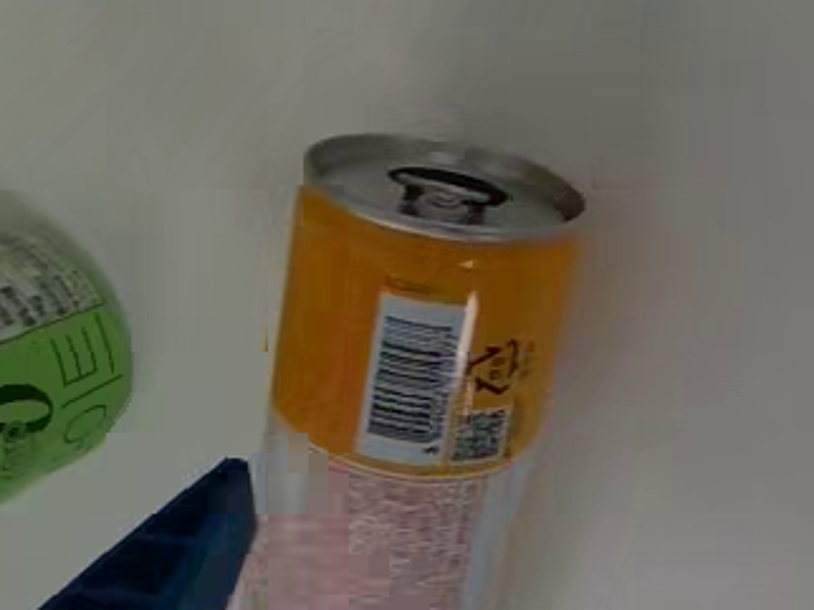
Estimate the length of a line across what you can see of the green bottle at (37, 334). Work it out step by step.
Real size ≈ 6.7 cm
Edge pixels: (37, 213), (37, 482)
Size in pixels = 482 - 213 = 269 px
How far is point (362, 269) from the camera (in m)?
0.16
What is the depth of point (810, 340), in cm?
19.1
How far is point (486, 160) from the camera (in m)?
0.20
